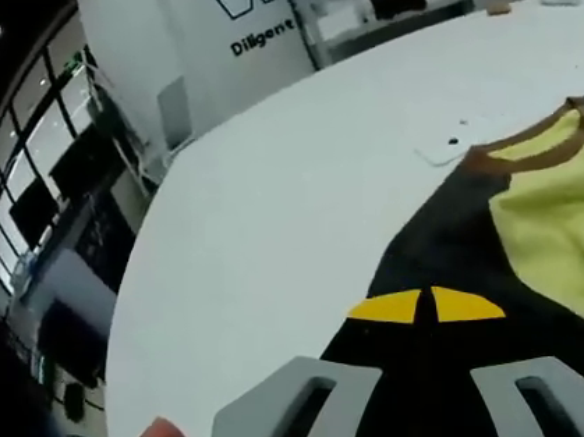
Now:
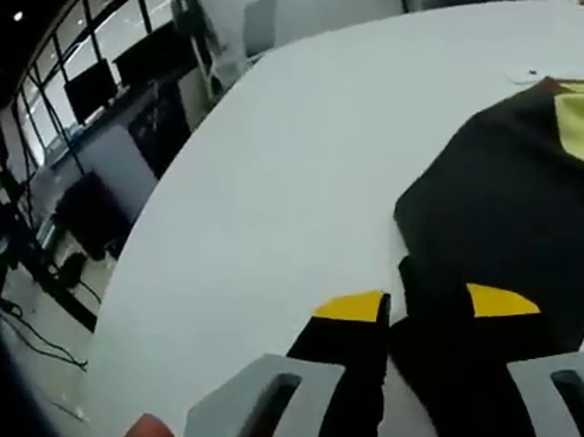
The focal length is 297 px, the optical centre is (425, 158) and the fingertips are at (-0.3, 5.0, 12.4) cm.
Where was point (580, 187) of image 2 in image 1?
[550, 328]
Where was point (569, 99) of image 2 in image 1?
[508, 200]
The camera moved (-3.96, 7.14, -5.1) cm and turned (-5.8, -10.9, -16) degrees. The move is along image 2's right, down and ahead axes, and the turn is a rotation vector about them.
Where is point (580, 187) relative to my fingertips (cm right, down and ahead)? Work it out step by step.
Match in image 1: (550, 328)
Lens distortion: too large to triangulate
Depth ≈ 16.4 cm
Right of the camera ≈ 9.5 cm
Down from the camera ≈ 1.8 cm
From the fingertips = (right, down, depth) - fingertips = (9.5, 1.8, 16.4) - (-0.3, 5.0, 12.4) = (9.8, -3.2, 4.0) cm
Between the fingers? no
